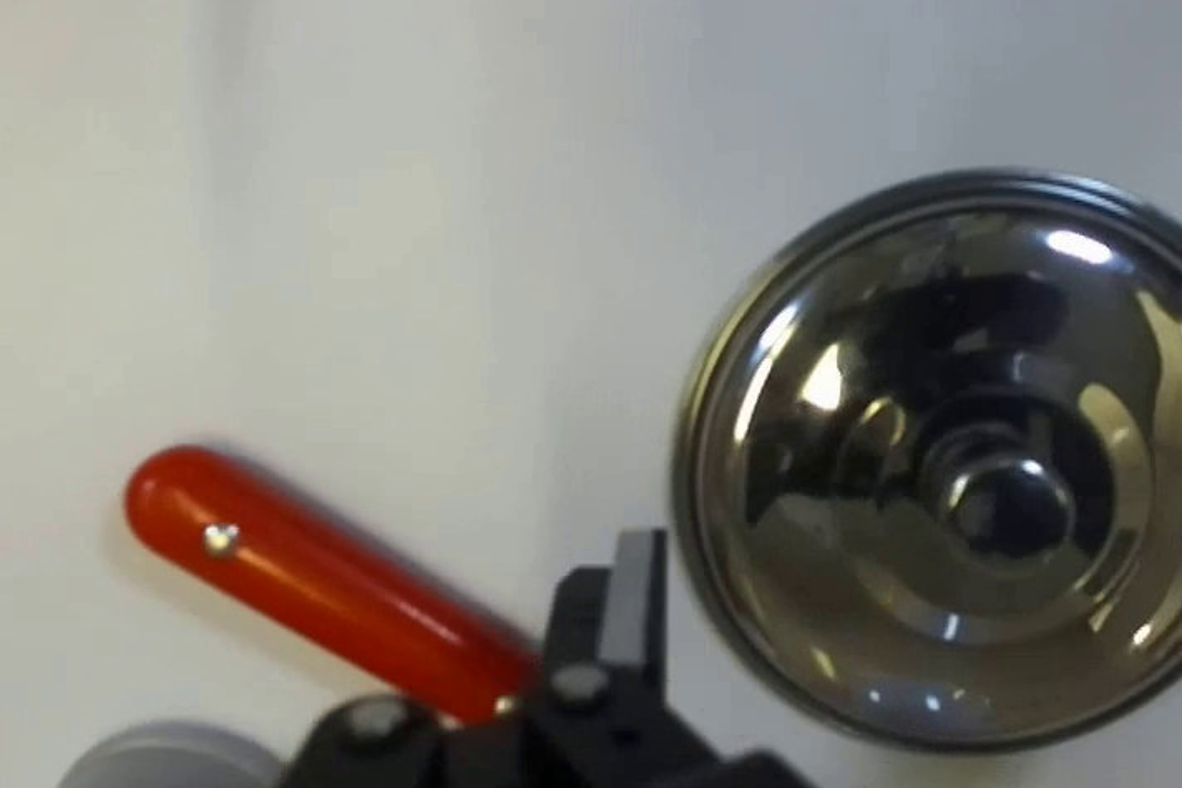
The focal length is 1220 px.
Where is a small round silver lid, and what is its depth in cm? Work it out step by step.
Pixel: (986, 357)
Edge pixels: (800, 707), (1153, 208)
Size in pixels = √((1153 − 800)² + (707 − 208)²) = 611 px
Physical size ≈ 8.9 cm
Depth = focal length × physical size / size in pixels = 1220 × 8.9 / 611 = 17.8 cm
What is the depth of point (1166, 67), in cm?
17.0
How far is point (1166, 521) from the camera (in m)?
0.177
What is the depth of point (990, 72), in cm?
17.1
